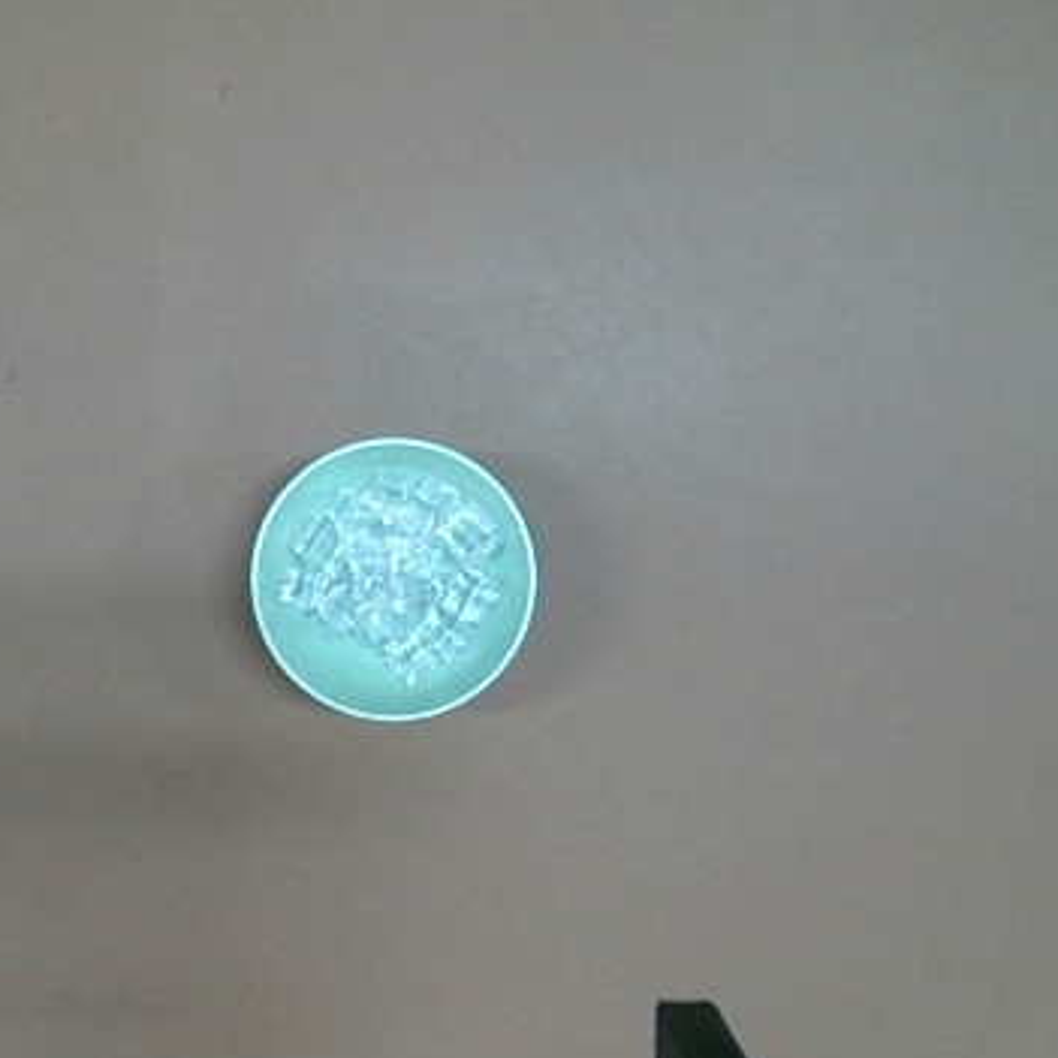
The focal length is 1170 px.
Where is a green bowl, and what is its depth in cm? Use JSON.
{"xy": [333, 670], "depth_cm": 57.8}
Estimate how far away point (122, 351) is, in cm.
58.8
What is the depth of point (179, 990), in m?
0.63
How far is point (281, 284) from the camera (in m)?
0.58
